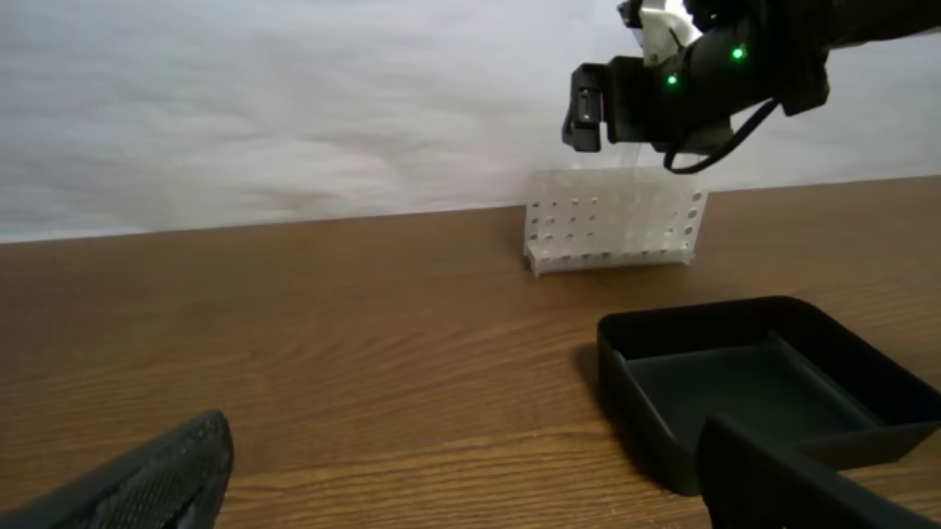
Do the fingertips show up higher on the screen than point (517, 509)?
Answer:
Yes.
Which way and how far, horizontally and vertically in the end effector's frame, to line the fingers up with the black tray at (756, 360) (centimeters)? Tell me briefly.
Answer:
Shift 22.9 centimeters right and 16.1 centimeters down.
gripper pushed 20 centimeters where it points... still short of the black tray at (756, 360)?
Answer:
Yes.
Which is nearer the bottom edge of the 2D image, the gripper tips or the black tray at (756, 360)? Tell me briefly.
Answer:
The gripper tips are closer to the bottom edge than the black tray at (756, 360).
